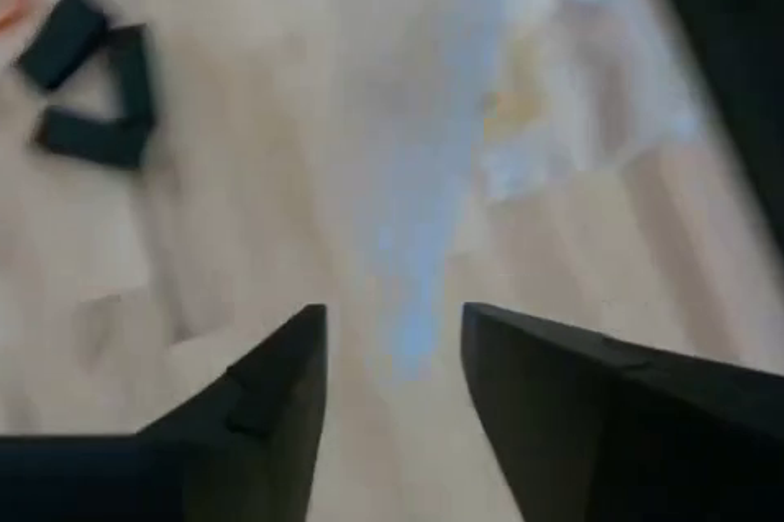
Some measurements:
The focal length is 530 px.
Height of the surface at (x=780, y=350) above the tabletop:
0cm
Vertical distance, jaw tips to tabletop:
16cm
